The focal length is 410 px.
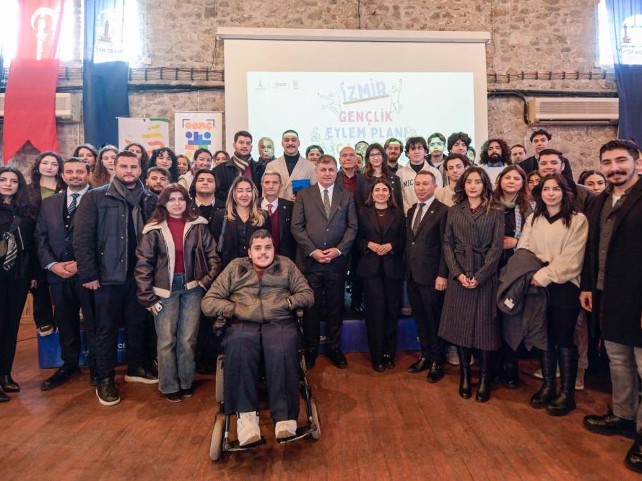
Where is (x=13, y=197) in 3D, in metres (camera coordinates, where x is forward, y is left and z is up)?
(2.90, 2.16, 0.30)

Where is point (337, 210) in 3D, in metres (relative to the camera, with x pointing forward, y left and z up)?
(3.32, -0.13, 0.24)

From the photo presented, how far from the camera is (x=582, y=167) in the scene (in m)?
6.75

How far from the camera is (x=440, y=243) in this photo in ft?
10.2

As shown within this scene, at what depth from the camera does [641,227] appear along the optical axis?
206 centimetres

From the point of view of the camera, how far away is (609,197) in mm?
2313

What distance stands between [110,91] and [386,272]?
17.2ft

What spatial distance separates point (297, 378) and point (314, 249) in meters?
1.18

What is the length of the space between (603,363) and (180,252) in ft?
10.9

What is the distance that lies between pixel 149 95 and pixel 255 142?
6.08 ft

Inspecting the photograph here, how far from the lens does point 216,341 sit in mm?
3337

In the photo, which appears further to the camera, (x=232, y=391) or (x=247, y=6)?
(x=247, y=6)

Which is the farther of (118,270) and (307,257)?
(307,257)

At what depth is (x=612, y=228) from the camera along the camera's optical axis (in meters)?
2.18

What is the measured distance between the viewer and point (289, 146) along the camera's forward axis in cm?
414

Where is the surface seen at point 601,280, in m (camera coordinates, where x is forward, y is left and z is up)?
(2.27, -1.56, -0.22)

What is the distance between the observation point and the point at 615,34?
6472 mm

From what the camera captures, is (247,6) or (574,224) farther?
(247,6)

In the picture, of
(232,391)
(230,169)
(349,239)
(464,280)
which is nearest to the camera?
(232,391)

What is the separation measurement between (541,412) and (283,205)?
2.33 m

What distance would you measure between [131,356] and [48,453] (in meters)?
0.95

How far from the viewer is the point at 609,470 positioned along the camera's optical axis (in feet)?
6.63

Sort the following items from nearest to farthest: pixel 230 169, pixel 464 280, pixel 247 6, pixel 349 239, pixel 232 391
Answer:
1. pixel 232 391
2. pixel 464 280
3. pixel 349 239
4. pixel 230 169
5. pixel 247 6
